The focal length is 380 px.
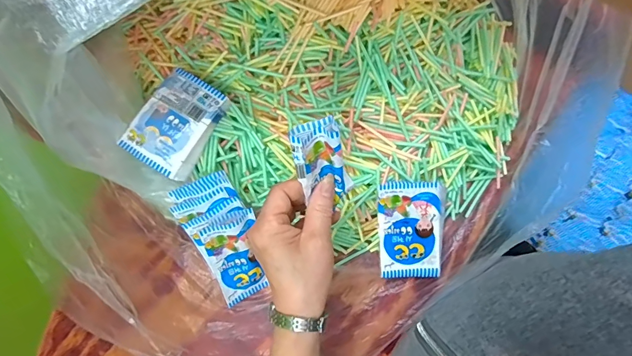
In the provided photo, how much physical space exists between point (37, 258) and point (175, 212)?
134 millimetres

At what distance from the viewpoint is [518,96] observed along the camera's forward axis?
0.464 meters

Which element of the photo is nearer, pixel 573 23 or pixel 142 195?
pixel 573 23

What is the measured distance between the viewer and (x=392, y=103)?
0.427 meters

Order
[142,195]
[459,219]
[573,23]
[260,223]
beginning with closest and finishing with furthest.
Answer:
[260,223] < [573,23] < [142,195] < [459,219]

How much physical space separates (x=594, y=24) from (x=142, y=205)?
48.2 cm

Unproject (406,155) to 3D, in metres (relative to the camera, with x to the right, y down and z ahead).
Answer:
(0.104, -0.026, 0.436)

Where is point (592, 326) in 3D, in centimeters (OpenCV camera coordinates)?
(14.7, 7.9, 20.3)

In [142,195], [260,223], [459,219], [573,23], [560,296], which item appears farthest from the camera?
[459,219]

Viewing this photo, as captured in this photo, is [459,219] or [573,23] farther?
[459,219]

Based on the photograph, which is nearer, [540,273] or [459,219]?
[540,273]

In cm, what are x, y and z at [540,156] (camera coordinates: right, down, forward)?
(24.1, -2.3, 40.9)

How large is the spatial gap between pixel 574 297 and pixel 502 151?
28.0cm

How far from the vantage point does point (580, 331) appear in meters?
0.205

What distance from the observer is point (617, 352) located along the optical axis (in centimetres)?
18.6

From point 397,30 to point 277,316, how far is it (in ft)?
1.068

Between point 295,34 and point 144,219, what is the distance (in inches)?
10.58

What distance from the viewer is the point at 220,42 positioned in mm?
427

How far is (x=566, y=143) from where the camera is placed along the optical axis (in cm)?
38.6

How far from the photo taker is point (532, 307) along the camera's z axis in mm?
229

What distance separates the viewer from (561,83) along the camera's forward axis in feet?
1.253

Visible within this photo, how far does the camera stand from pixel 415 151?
44.8 cm

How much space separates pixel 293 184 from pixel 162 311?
244mm
